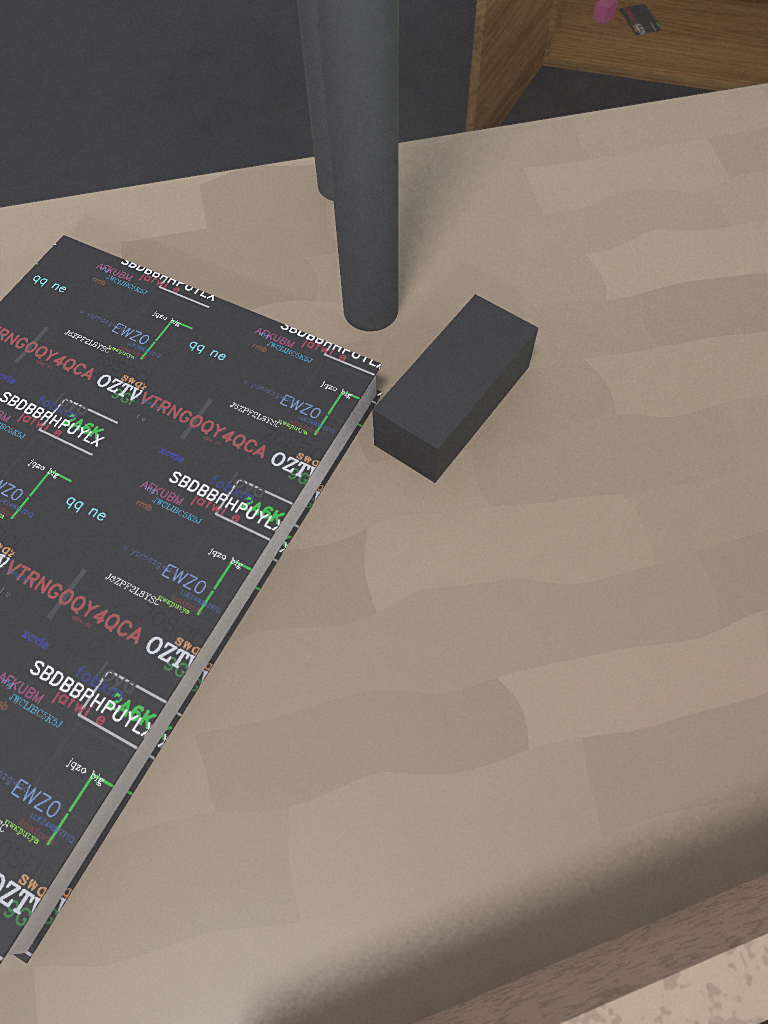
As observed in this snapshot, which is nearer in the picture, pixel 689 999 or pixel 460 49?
pixel 689 999

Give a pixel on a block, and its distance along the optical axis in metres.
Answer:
(453, 387), 0.261 metres

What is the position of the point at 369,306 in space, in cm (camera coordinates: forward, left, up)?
(28.9, 0.5, 7.7)

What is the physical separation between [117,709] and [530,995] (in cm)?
12.9

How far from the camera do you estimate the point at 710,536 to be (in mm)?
259

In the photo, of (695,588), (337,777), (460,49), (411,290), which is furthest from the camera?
(460,49)

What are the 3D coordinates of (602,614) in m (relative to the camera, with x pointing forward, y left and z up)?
(0.247, -0.070, -0.033)

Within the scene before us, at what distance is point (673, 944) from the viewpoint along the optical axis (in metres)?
0.17

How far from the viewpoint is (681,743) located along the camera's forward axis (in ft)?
0.75

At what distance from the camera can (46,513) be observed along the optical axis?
0.810 ft

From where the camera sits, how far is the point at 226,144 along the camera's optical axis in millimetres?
1341

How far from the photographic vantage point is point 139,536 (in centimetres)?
24.3

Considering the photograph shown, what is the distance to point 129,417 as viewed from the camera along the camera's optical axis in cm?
26.3

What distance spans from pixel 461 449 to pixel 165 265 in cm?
14.9

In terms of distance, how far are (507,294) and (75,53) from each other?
1.53 meters

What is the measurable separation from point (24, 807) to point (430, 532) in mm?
144

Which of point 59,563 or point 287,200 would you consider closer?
point 59,563

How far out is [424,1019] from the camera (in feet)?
0.65
